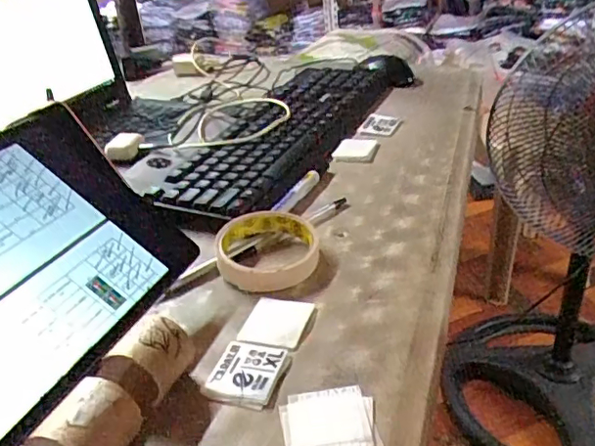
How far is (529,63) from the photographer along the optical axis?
83.8cm

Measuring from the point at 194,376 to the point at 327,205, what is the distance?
0.807 feet

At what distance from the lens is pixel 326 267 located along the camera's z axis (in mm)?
463

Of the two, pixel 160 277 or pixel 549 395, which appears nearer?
pixel 160 277

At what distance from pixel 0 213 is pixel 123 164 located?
0.32 meters

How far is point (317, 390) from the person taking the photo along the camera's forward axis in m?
0.34

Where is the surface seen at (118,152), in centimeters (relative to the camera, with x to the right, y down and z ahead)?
(-21.8, -8.7, 67.3)

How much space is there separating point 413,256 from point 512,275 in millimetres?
1301

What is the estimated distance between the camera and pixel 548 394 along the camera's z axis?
49.73 inches

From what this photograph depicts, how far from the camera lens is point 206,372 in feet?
1.20

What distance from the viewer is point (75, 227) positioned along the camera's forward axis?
1.253ft

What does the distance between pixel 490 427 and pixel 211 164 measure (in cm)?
95.3

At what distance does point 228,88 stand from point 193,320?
578 millimetres

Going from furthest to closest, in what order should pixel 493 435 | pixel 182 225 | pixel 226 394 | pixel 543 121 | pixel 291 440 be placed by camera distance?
pixel 493 435 > pixel 543 121 > pixel 182 225 > pixel 226 394 > pixel 291 440

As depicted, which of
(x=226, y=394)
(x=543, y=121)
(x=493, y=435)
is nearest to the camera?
(x=226, y=394)

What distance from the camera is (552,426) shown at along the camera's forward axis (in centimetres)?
121.2

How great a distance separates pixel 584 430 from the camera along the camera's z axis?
1199 millimetres

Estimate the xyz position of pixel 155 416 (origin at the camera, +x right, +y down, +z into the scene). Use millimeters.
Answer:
(-86, 116, 331)

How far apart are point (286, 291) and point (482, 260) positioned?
1.29 metres

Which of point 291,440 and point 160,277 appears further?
point 160,277

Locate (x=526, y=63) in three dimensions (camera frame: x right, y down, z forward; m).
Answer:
(0.344, -0.240, 0.825)

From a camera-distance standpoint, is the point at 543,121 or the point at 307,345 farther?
the point at 543,121

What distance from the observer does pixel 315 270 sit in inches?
17.86
